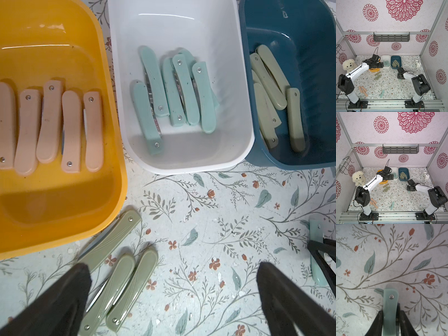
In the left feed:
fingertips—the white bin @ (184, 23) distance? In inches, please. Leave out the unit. 12.4
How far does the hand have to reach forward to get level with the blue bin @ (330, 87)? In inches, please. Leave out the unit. 9.6
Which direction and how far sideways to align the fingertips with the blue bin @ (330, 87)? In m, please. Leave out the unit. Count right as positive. 0.233
